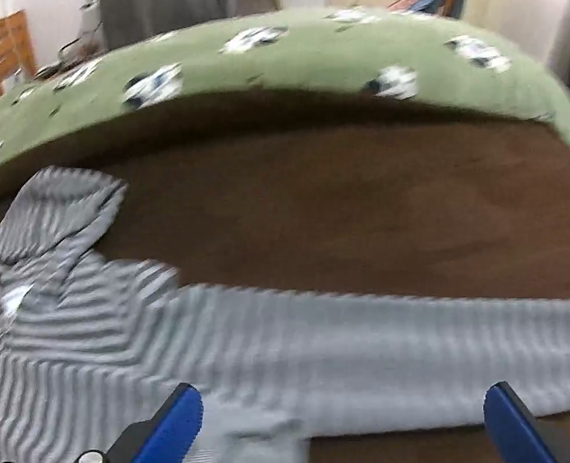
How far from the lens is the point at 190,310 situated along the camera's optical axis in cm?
32.5

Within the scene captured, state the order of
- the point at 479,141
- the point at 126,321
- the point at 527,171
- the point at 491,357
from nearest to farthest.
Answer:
the point at 491,357
the point at 126,321
the point at 527,171
the point at 479,141

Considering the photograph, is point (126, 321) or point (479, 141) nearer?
point (126, 321)

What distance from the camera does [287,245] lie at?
1.271ft

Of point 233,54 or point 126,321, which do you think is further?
point 233,54

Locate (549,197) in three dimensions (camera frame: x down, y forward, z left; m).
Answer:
(-0.066, 0.414, -0.380)

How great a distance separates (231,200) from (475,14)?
2165 millimetres

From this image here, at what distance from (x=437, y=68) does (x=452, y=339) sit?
1.551ft

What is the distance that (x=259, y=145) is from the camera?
534mm

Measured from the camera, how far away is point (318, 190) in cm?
45.0

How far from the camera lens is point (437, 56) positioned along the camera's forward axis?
0.54 m

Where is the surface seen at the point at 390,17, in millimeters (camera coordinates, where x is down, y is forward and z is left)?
(-471, 640, -201)

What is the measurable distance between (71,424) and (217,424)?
0.15 m

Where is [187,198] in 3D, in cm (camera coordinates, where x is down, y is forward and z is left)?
(-4.6, 46.0, 13.0)

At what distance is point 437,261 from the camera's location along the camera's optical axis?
0.35 m

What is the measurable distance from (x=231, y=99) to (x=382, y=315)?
1.251 feet

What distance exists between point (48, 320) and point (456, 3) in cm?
185.5

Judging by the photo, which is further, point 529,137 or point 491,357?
point 529,137

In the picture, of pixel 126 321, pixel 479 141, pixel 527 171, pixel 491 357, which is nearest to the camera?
pixel 491 357

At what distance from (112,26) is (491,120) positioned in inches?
46.62

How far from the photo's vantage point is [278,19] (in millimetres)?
623

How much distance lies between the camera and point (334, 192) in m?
0.44

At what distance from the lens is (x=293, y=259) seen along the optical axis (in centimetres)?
37.1
